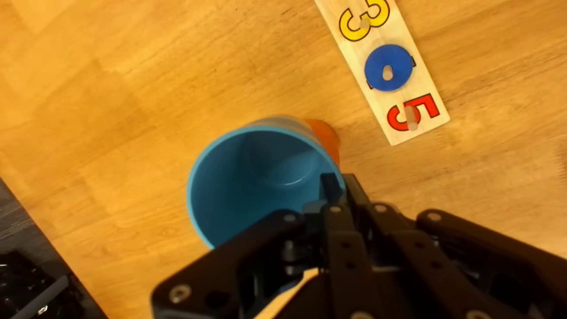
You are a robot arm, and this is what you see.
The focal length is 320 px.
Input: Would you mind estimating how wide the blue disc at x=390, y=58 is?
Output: 3.8 centimetres
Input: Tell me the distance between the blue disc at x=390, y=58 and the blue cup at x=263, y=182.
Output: 14.3 centimetres
